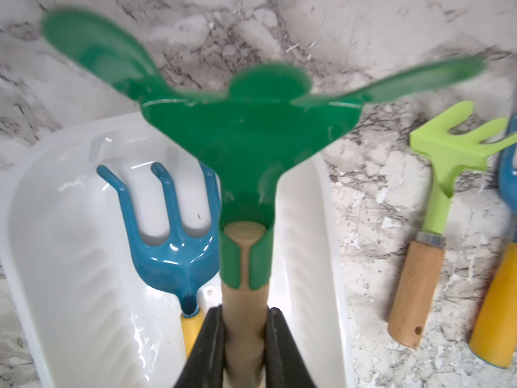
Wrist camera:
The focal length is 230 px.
Prompt: Which way does the pale wooden handle at (424, 257) have to go in the picture to reach the yellow handle at (493, 341)? Up or down?
Response: Down

Prompt: Gripper needs clearance from the pale wooden handle at (424, 257). Right or left?
Response: Left

Prompt: Does the yellow handle at (493, 341) lie to the left of the gripper?
Response: No

Prompt: Does moving the gripper forward 3.4 centimetres result in the fingertips passing the pale wooden handle at (424, 257)?
Response: No

